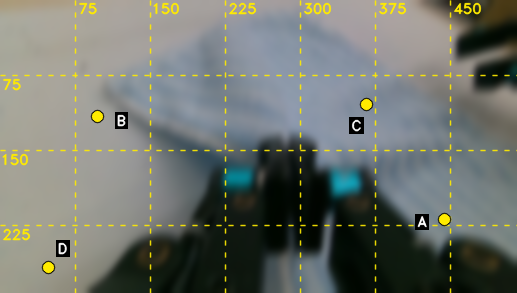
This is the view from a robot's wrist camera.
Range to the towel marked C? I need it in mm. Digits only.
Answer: 231
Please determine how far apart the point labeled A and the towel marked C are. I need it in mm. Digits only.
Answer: 106
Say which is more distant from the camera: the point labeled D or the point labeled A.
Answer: point labeled A
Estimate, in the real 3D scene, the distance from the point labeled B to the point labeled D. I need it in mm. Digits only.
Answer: 93
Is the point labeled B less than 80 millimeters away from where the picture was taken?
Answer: no
